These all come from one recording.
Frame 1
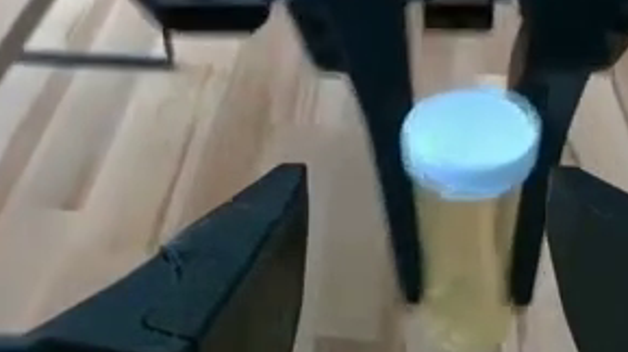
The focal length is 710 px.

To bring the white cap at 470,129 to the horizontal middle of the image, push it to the left.
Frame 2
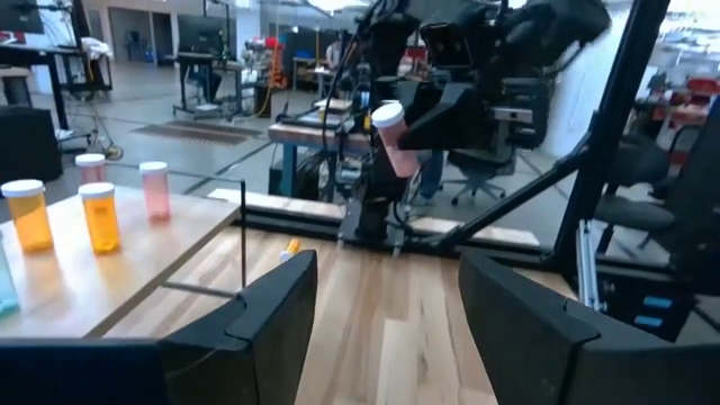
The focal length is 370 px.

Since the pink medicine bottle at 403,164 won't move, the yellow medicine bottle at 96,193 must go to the right in the image to meet it.
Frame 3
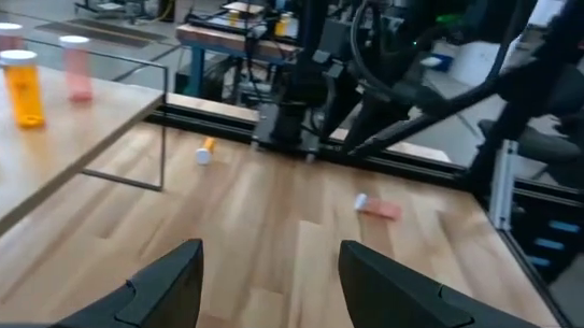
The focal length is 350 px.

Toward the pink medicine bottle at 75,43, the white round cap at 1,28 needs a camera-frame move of 0.08 meters right, 0.02 meters down and 0.00 meters back.
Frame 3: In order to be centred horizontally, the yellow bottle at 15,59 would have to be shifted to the right.
